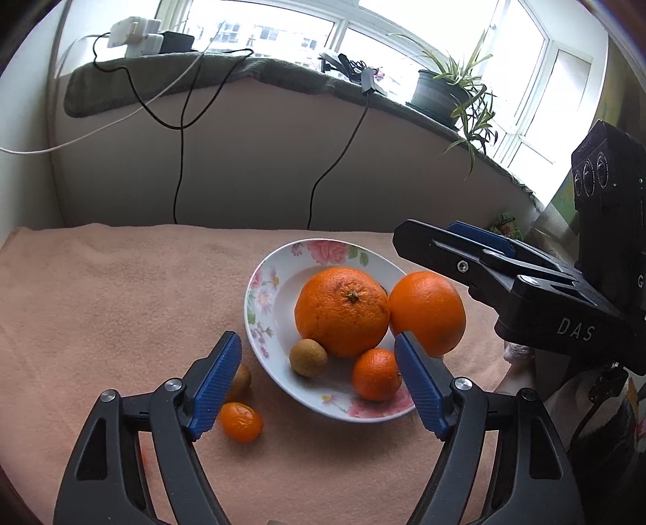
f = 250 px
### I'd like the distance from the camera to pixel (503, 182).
578 millimeters

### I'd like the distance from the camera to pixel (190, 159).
311 millimeters

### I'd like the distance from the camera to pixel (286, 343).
179 millimeters

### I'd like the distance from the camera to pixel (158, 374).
139 millimeters

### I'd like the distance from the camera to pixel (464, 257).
93 millimeters

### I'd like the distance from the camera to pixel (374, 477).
126 millimeters

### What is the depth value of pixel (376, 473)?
130 millimeters

